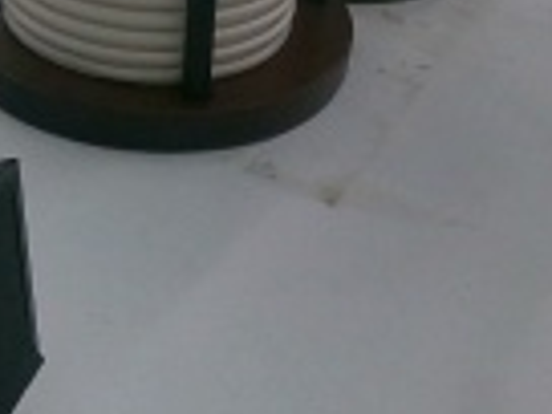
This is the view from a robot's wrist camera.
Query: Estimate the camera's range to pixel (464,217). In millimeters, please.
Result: Roughly 206 mm.
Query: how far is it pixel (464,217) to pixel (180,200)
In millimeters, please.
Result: Roughly 66 mm.
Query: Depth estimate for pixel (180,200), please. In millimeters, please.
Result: Roughly 196 mm.
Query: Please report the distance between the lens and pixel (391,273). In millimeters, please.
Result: Roughly 187 mm.
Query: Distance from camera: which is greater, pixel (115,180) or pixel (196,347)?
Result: Pixel (115,180).
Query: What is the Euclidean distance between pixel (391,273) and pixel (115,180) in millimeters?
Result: Roughly 65 mm.
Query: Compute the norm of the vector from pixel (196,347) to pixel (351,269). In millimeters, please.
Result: Roughly 40 mm.
